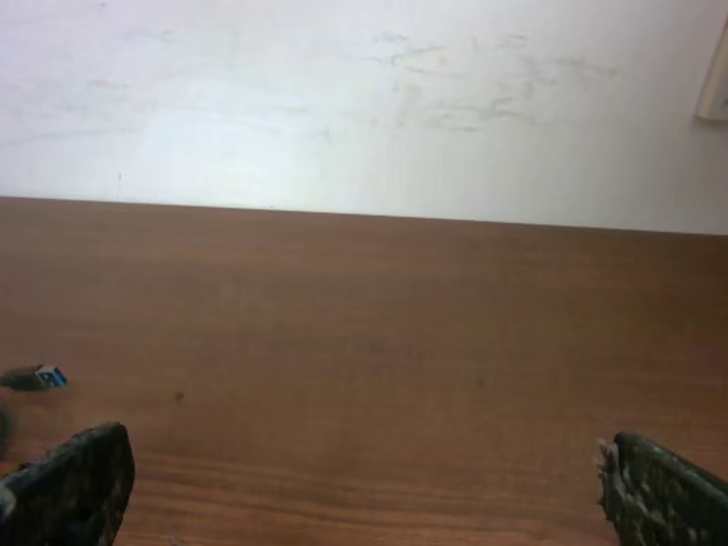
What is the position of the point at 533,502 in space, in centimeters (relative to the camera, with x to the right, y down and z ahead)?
(9.6, 13.0, 27.5)

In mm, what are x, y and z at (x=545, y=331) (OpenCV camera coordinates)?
(156, 50, 419)

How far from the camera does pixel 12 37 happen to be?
1.814 feet

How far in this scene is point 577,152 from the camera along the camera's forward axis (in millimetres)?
571

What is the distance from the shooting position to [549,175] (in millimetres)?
587

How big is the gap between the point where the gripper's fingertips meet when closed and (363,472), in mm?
214

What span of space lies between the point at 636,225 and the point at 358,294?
38.7 cm

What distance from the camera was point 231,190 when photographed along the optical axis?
62.6 cm

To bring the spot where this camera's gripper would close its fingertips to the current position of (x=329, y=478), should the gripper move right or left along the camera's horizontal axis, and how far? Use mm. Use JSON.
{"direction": "left", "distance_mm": 21}

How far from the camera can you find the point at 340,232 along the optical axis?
58.0 cm

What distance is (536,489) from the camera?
28.3cm

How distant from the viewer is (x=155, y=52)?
551 millimetres

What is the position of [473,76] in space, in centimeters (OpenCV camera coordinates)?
(12.2, -21.7, 53.9)

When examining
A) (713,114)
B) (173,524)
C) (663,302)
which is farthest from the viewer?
(713,114)

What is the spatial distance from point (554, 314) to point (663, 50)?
1.043 feet

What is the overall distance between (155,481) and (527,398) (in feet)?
0.81

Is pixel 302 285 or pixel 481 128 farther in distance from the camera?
pixel 481 128

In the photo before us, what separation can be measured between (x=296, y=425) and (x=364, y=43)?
0.41 metres

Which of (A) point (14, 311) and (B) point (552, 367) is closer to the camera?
(B) point (552, 367)

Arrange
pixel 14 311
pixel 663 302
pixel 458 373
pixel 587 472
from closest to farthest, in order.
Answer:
1. pixel 587 472
2. pixel 458 373
3. pixel 14 311
4. pixel 663 302

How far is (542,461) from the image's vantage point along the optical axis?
0.982 ft

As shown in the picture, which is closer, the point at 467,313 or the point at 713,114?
the point at 467,313

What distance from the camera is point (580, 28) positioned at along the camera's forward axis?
19.97 inches

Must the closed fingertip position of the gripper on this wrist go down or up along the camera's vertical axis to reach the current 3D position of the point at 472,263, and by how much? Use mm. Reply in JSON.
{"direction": "up", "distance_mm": 45}

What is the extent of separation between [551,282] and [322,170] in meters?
0.30

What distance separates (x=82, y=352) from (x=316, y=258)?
0.23 metres

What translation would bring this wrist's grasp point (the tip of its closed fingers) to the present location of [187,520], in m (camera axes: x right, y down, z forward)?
(-0.095, 0.097, 0.167)
